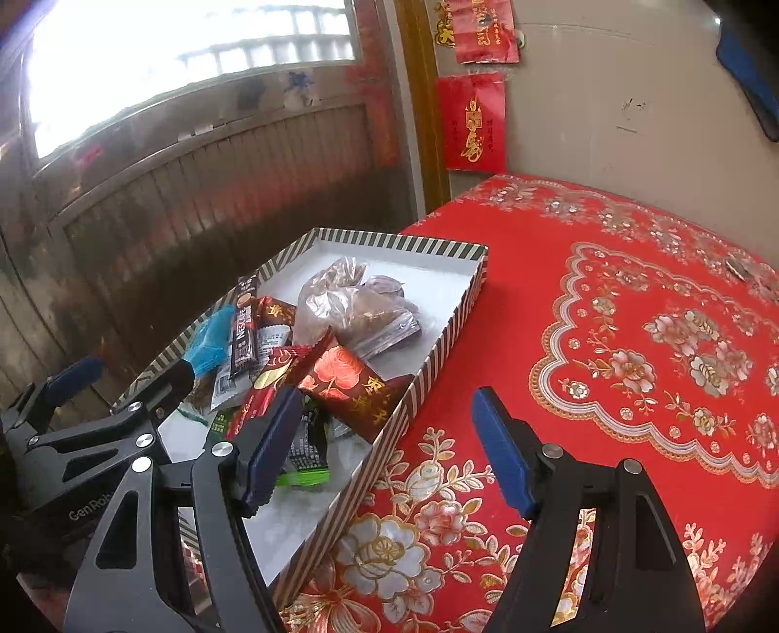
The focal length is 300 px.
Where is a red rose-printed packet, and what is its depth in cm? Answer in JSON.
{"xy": [339, 381], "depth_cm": 16.7}
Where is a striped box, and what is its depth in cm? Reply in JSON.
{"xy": [363, 238], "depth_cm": 33.6}
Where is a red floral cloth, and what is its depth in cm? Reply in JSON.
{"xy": [612, 328], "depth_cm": 21.5}
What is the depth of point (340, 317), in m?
0.193
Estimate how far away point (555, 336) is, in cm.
22.1
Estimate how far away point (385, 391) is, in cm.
16.6
